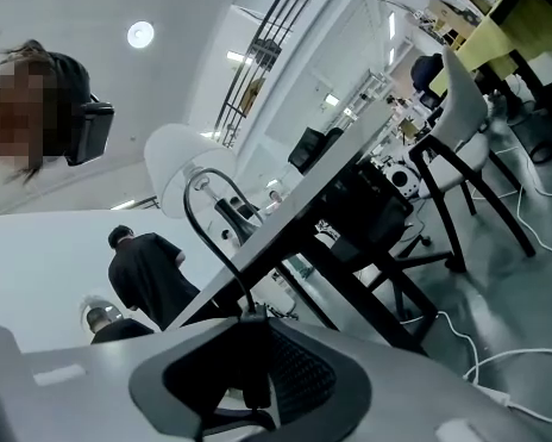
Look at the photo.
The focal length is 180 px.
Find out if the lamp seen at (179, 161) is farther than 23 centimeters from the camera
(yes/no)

Yes.

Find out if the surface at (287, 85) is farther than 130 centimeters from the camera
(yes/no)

Yes.

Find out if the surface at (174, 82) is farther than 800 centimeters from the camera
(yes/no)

No.

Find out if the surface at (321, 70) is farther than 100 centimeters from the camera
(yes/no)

Yes.

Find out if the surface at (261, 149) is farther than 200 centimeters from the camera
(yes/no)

Yes.

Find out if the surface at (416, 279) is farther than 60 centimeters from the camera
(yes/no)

Yes.

